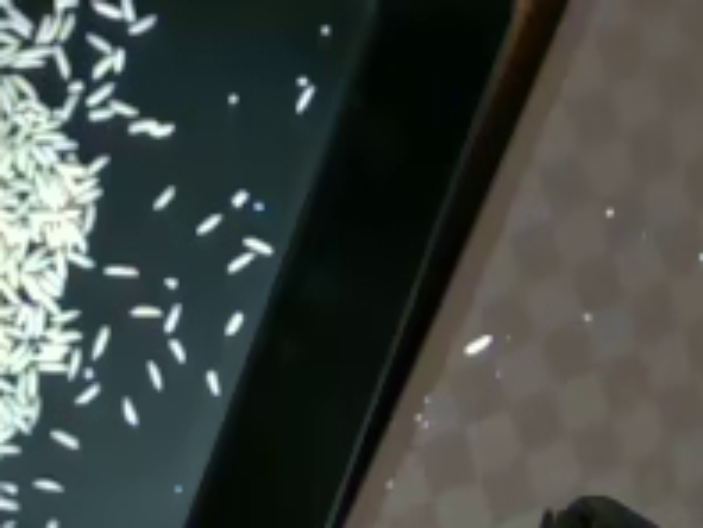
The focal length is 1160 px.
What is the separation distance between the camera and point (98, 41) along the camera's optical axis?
0.234 meters

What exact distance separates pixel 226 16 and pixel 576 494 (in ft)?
0.462

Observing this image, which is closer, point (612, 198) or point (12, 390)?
point (12, 390)

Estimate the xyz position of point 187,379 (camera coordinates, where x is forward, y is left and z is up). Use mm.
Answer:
(250, 36, -25)

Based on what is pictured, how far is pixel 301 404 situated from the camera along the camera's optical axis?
0.246m

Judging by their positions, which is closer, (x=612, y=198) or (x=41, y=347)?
(x=41, y=347)

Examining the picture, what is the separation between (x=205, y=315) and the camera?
0.251m

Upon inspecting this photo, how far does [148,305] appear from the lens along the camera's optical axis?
0.803 ft

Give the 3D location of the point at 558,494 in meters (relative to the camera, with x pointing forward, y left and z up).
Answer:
(0.294, -0.046, -0.053)

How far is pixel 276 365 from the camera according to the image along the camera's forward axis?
25.3 cm

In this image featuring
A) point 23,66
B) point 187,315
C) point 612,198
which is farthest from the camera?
point 612,198

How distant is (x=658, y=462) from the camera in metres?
0.305

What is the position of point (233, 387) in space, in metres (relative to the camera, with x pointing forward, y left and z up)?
(0.255, 0.026, -0.026)

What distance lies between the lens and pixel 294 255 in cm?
25.7

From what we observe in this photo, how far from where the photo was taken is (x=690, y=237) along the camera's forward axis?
0.998 ft

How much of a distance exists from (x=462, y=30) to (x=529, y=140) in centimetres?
5.0

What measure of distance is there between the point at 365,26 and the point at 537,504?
119 millimetres

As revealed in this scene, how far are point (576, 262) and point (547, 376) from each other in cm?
2.8

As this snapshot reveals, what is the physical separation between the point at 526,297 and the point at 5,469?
126 millimetres

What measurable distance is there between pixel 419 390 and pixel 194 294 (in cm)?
5.8

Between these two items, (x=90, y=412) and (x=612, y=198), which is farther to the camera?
(x=612, y=198)

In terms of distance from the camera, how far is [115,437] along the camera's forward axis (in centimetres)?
24.4

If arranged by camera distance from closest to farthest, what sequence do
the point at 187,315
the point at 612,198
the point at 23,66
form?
1. the point at 23,66
2. the point at 187,315
3. the point at 612,198
